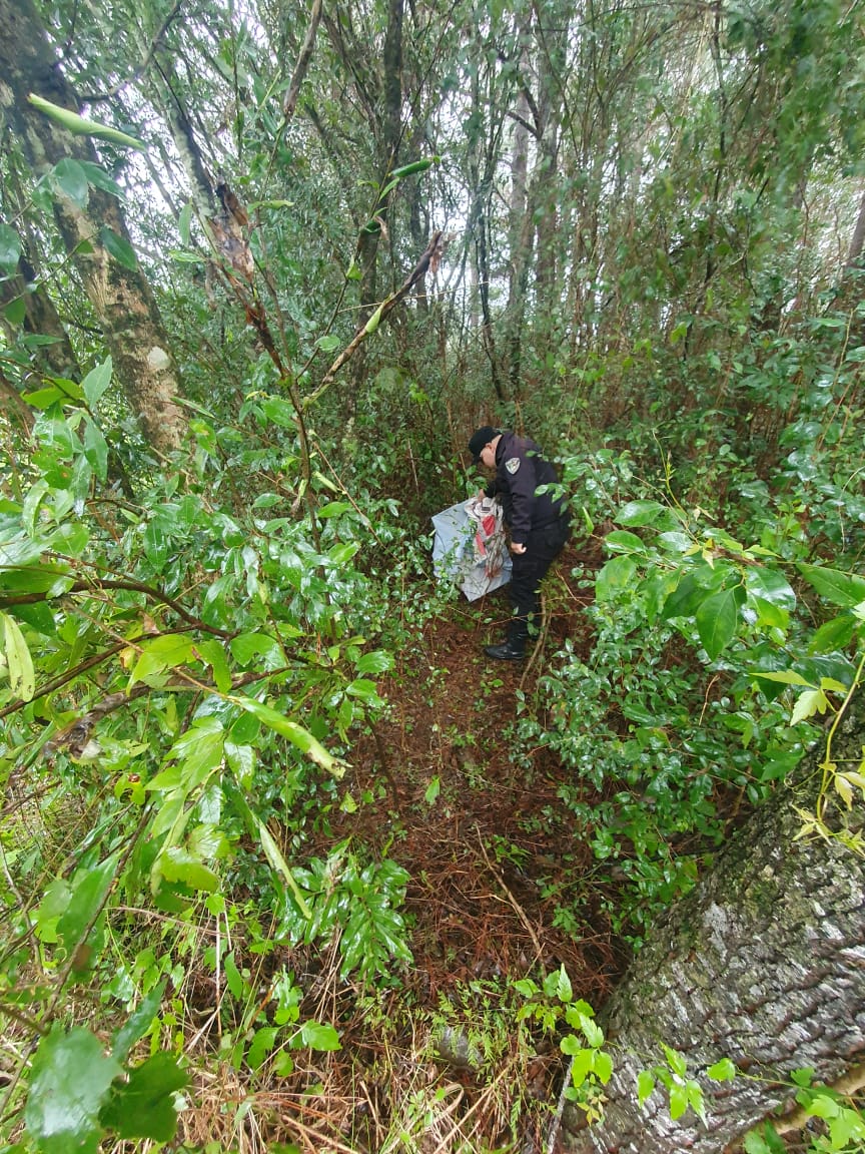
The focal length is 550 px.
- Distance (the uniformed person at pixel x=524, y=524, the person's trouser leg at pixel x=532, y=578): 0.38m
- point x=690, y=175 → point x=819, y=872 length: 3.96m
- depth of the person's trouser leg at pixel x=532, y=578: 3.75m
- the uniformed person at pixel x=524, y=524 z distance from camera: 3.63m
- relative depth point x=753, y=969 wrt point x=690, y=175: -2.00m
